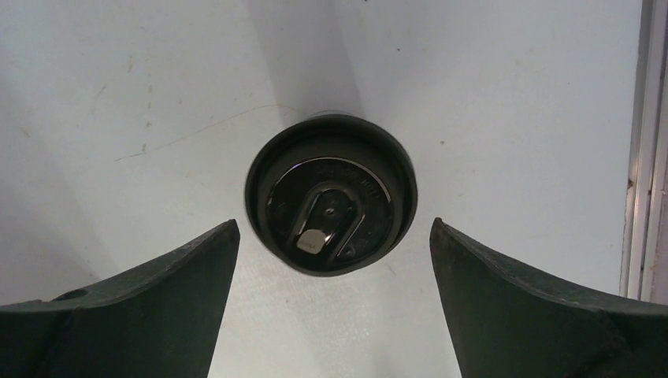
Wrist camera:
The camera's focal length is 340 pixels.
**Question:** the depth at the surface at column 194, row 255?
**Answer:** 0.102 m

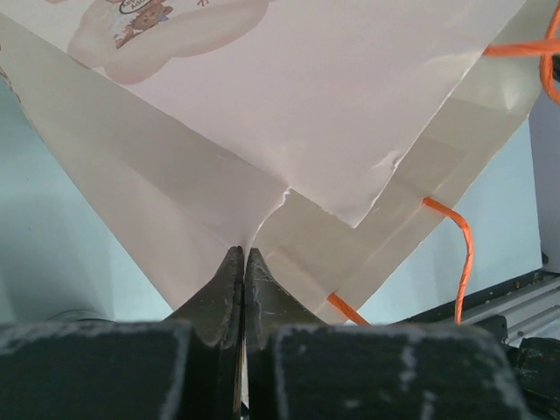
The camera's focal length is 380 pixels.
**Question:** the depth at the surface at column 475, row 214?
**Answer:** 0.580 m

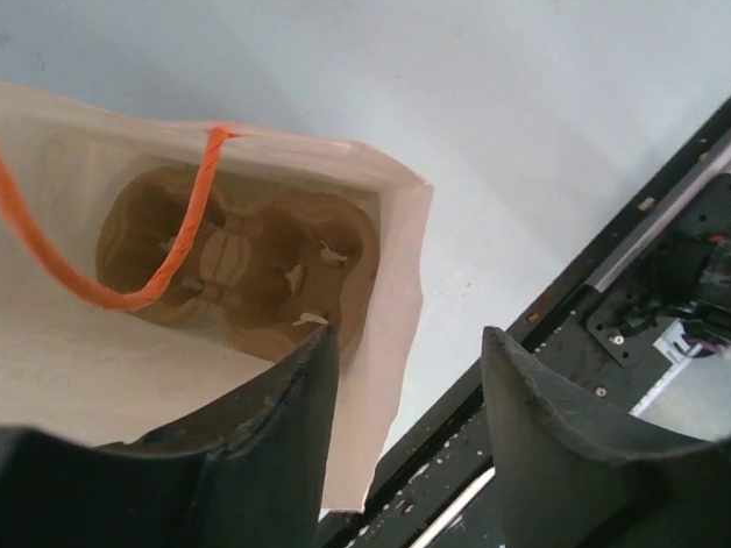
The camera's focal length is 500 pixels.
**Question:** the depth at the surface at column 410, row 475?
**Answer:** 0.458 m

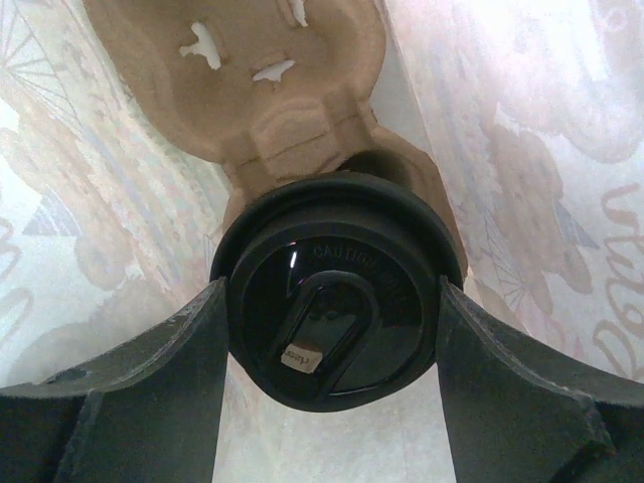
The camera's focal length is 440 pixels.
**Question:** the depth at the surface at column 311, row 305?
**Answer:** 0.141 m

